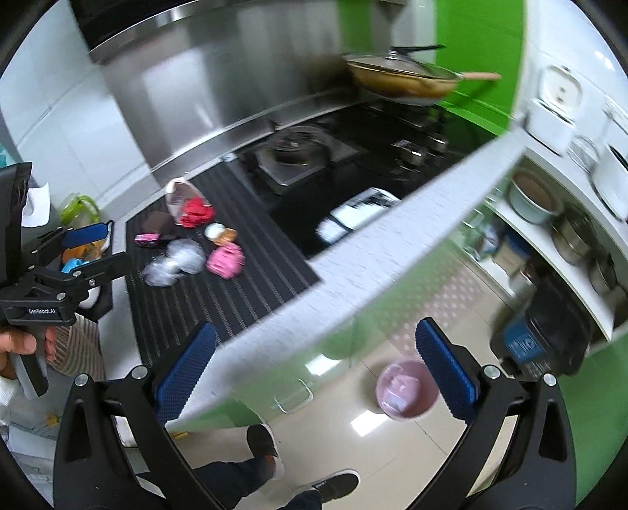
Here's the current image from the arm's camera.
The camera is separated from the lidded frying pan @ (404, 77) by 41.8 cm.
Seen from the camera, the steel backsplash @ (220, 79) lies at a depth of 44.5 cm.
The distance of the stove @ (302, 157) from the spot at (257, 182) is about 10.5 cm.
The camera is separated from the floor @ (393, 443) by 71.5 cm.
The camera is separated from the spot at (477, 150) by 47.7 cm.
